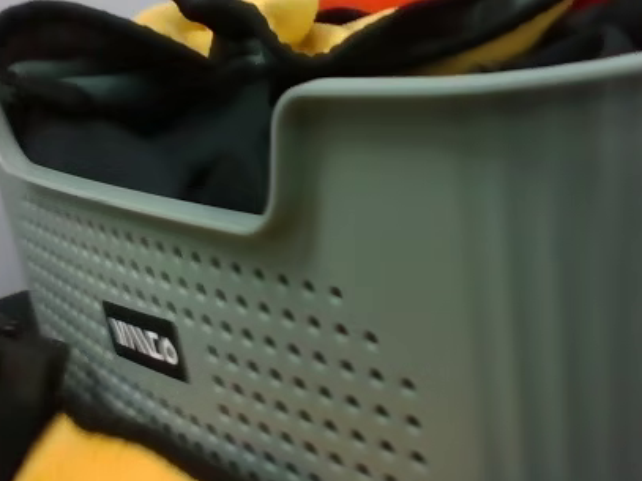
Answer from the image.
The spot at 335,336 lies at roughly 25 centimeters from the camera.
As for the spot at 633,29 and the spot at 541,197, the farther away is the spot at 633,29.
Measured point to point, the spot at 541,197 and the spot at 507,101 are 2 centimeters apart.
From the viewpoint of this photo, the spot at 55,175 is 36 centimeters away.
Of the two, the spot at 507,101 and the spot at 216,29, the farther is the spot at 216,29.
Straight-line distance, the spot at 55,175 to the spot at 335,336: 16 centimeters.
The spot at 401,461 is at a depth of 24 centimeters.
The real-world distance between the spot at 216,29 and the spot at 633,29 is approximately 17 centimeters.
